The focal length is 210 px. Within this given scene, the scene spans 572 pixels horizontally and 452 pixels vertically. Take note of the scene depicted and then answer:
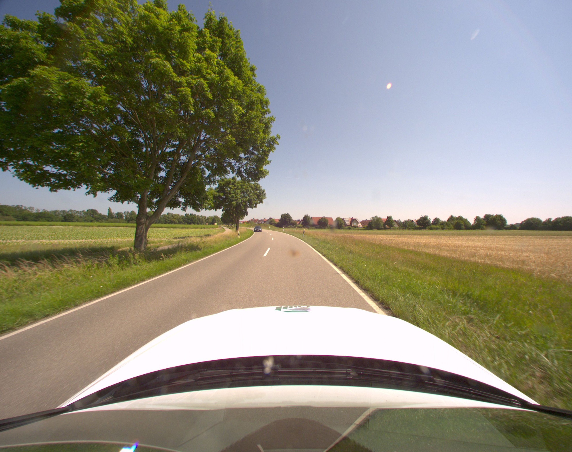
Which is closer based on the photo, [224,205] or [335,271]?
[335,271]

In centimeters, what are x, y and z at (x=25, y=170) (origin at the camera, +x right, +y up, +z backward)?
(-857, 175, -695)

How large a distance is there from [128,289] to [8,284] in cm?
281

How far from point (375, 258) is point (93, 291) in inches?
348

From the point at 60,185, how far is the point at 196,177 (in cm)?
584

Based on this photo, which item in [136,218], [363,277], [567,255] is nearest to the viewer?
[363,277]

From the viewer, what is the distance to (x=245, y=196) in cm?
3775

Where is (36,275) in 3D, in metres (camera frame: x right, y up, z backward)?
(-7.42, -1.46, -6.26)

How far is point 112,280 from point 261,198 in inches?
1425

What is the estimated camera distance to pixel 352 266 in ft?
22.2

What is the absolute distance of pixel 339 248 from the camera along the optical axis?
13600 mm

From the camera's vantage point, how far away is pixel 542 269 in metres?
8.95

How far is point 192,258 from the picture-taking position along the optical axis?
984 centimetres

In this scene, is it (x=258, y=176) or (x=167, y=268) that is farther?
(x=258, y=176)

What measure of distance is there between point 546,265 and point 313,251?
10.7 meters

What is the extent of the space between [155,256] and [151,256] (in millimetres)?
1149

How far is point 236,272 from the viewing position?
7.11 metres

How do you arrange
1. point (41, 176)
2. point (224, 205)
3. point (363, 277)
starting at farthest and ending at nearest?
1. point (224, 205)
2. point (41, 176)
3. point (363, 277)

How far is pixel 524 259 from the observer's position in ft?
39.7

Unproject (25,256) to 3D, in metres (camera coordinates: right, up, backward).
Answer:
(-13.89, -1.65, -11.25)

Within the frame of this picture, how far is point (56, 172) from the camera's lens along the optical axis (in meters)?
7.80

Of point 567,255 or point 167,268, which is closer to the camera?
point 167,268

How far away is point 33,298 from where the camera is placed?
14.3ft
